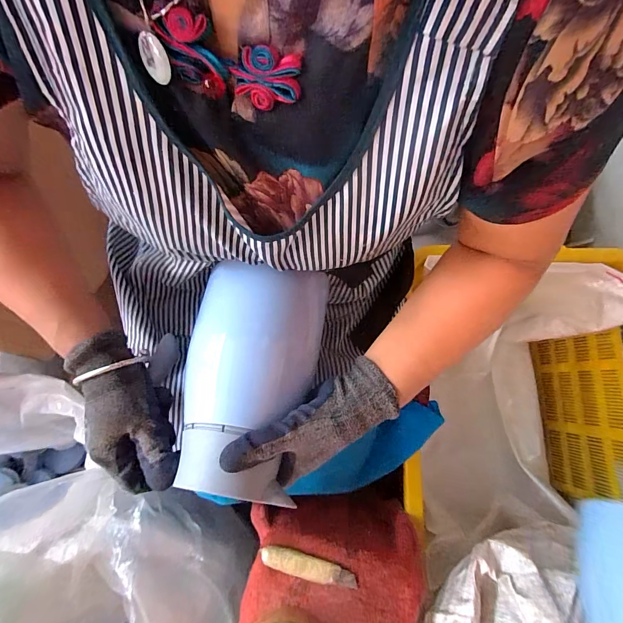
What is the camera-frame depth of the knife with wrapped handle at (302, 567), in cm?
38.7
